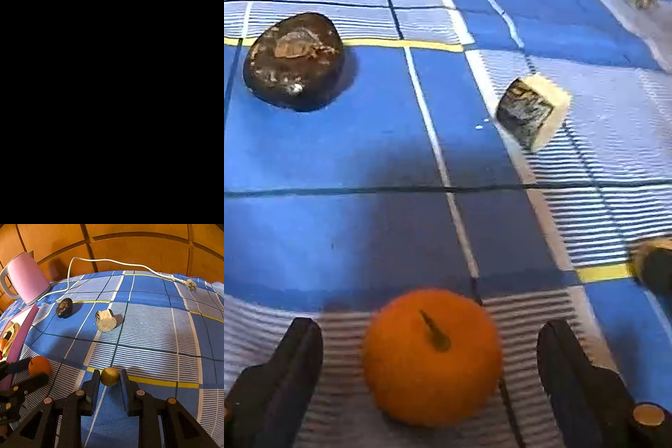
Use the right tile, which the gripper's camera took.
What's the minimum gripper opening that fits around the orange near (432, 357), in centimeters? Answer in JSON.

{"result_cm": 3.8}

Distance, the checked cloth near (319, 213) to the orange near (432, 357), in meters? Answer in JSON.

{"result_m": 0.076}

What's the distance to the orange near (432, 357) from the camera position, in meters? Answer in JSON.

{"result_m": 0.107}

